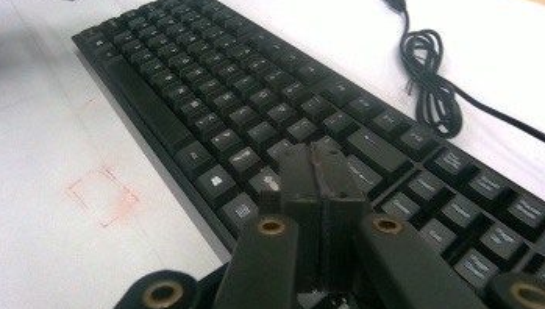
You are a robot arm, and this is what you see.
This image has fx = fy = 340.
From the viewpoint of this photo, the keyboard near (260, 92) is 21.8 cm away.
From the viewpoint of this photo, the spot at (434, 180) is 16.5 cm away.
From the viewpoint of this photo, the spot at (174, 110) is 22.3 cm away.
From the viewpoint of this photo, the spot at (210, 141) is 19.7 cm away.
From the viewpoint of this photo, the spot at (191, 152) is 19.4 cm away.
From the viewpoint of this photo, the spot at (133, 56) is 26.4 cm away.
